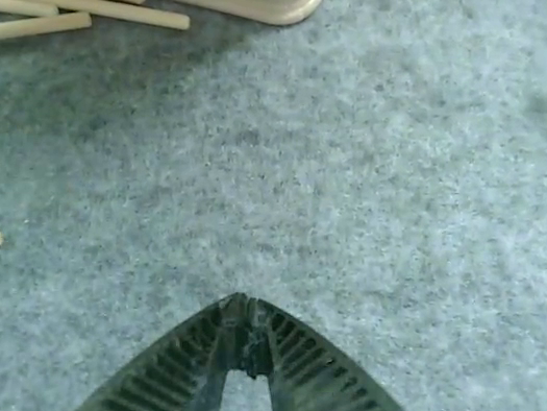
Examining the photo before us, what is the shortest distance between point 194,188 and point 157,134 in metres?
0.03

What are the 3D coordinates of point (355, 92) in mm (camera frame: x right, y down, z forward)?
(31, -43, 179)

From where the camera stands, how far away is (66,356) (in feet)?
0.47

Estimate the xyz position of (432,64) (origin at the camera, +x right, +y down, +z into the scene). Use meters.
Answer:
(0.062, -0.055, 0.185)

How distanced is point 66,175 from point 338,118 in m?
0.10

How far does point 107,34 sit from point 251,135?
2.75 inches

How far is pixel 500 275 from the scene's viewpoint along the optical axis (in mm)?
157

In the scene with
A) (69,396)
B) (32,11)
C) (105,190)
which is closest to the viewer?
(69,396)

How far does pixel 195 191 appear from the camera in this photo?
0.16 meters

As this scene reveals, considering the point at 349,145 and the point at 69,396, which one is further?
the point at 349,145

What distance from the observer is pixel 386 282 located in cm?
15.5

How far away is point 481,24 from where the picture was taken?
0.629 ft

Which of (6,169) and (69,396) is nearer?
(69,396)

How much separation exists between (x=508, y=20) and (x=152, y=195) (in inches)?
6.22

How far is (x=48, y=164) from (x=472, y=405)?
0.16m

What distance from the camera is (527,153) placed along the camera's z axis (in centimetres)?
17.2

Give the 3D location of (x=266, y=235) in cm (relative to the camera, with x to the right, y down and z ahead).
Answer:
(-0.2, 1.0, 15.9)

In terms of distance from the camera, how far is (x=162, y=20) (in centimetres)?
18.4

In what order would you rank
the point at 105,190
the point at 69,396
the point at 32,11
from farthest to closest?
the point at 32,11, the point at 105,190, the point at 69,396

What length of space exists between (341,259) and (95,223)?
8.4cm

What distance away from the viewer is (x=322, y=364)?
0.10 meters

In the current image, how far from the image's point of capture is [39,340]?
0.15 metres

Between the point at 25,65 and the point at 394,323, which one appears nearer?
the point at 394,323
